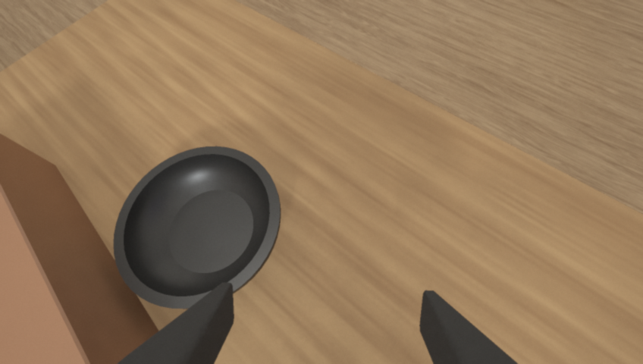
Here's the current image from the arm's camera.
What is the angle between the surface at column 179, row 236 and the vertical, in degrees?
90
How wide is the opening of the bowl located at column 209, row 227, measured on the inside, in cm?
7.2
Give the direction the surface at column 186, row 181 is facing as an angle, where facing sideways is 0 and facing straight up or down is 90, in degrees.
47
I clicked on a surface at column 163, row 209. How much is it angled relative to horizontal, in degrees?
38
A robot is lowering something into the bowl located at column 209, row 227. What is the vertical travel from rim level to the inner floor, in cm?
1.7
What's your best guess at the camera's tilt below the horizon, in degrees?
64
